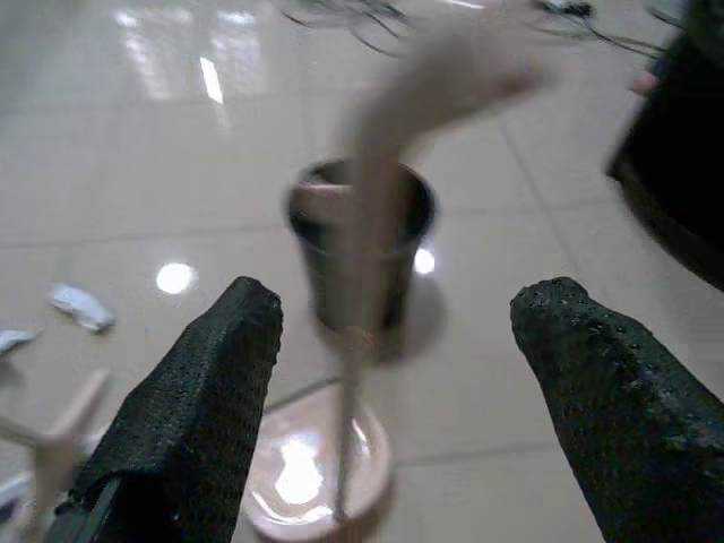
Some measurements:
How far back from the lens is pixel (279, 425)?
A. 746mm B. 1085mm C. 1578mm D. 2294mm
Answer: A
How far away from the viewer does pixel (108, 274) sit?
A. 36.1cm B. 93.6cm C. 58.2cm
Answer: B
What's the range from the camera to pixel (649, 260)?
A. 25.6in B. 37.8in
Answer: B
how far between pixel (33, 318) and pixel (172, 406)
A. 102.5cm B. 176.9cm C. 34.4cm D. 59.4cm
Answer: A
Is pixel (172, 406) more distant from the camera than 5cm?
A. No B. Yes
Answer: B
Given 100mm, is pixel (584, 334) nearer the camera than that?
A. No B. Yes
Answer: B
